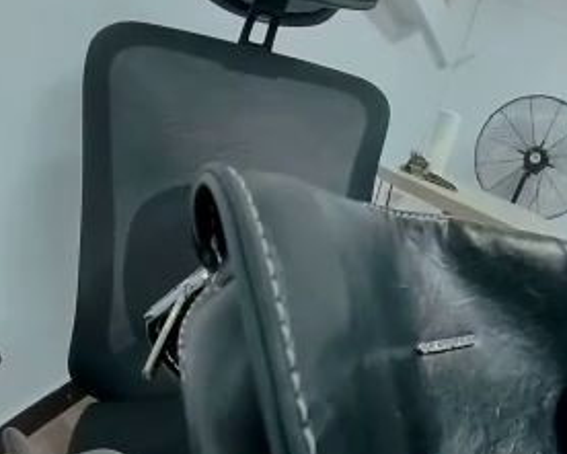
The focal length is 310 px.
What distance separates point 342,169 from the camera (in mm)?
562

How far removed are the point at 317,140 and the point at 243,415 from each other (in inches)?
20.84

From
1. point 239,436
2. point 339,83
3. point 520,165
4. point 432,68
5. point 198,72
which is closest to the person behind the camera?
point 239,436

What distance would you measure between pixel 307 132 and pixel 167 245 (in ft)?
0.955

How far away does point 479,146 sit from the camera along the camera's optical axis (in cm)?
166.3

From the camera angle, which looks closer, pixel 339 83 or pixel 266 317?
pixel 266 317

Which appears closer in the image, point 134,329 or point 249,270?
point 249,270

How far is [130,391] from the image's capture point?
0.412 m

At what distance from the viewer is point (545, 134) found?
4.549ft

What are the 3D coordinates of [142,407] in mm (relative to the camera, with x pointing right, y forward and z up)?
(-214, 399, -234)

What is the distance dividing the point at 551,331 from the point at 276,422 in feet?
0.460

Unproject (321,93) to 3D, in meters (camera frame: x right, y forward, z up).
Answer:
(0.059, 0.590, 0.249)

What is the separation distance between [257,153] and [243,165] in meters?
0.033

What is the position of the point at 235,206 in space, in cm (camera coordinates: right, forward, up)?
(-1.4, 9.5, 0.6)

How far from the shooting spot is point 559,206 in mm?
1373

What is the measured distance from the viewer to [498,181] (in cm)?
162.3

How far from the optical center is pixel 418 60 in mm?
1663

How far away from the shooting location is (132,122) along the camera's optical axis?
1.544ft

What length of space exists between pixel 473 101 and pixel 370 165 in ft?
5.810

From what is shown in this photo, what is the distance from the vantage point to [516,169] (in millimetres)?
1535

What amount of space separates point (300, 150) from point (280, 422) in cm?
50.8

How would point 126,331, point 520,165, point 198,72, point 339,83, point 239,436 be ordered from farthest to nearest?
point 520,165 → point 339,83 → point 198,72 → point 126,331 → point 239,436
